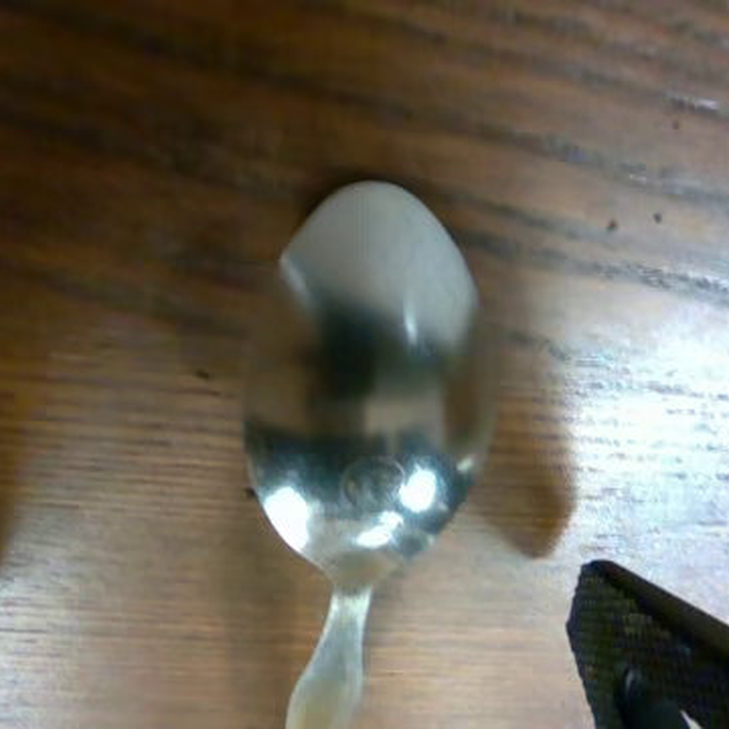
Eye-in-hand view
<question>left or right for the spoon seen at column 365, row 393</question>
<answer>right</answer>
